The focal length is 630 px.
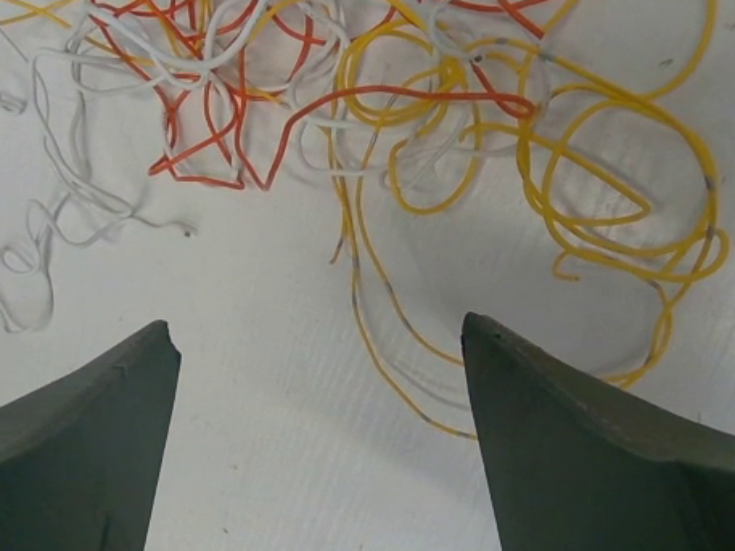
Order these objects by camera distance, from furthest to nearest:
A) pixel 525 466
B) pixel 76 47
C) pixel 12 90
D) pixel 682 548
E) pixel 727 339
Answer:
1. pixel 12 90
2. pixel 76 47
3. pixel 727 339
4. pixel 525 466
5. pixel 682 548

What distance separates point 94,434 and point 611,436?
0.242 ft

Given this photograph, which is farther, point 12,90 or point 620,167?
point 12,90

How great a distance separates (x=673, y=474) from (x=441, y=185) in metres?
0.152

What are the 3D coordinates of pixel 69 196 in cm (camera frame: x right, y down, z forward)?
(-14.0, -3.7, 28.5)

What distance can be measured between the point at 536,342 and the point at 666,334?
36 mm

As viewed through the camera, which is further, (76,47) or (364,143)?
(76,47)

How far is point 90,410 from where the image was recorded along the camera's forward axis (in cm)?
9.2

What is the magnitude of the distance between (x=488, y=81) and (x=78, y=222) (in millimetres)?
197

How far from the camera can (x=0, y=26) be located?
29.8 cm

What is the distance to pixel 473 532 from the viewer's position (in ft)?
0.698

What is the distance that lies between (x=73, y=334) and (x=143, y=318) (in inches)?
1.90

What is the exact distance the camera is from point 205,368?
0.258m

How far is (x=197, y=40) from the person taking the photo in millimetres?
244

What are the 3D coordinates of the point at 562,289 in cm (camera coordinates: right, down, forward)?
(5.9, 0.4, 19.4)

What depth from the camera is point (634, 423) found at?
0.087 metres

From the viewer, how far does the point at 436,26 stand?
204 millimetres

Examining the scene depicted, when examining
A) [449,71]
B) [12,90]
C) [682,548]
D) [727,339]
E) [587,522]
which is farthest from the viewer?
[12,90]

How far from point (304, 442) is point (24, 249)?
0.585 feet

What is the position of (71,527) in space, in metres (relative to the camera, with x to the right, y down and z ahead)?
(-0.041, 0.035, 0.085)

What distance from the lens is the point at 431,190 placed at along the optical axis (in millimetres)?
209

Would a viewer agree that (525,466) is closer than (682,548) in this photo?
No

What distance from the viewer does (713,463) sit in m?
0.068
